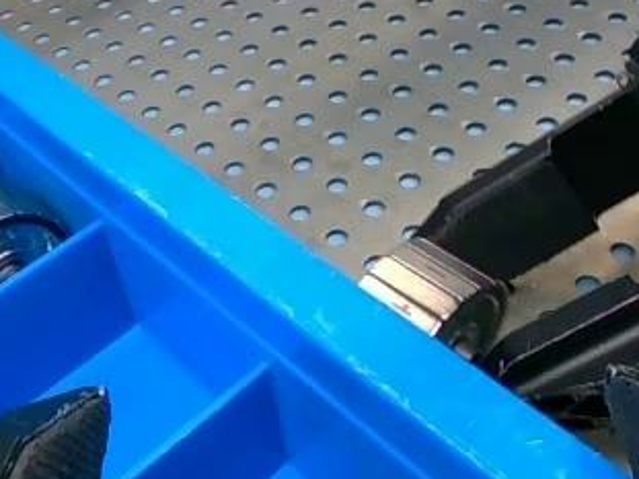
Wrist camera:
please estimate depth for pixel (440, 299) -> Pixel (440, 299) has a depth from the camera of 16.0 cm.
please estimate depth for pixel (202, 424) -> Pixel (202, 424) has a depth from the camera of 13.9 cm.
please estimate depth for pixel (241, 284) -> Pixel (241, 284) has a depth from the camera of 13.6 cm.
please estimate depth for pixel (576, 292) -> Pixel (576, 292) has a depth from the camera of 19.5 cm.
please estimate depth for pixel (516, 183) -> Pixel (516, 183) has a depth from the camera of 18.3 cm.
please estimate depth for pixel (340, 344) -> Pixel (340, 344) has a depth from the camera of 12.4 cm.
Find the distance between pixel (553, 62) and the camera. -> The distance from the camera to pixel (553, 62) comes out to 26.9 cm.
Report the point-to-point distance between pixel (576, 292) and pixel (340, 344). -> The direct distance between pixel (576, 292) and pixel (340, 344) works out to 9.2 cm.
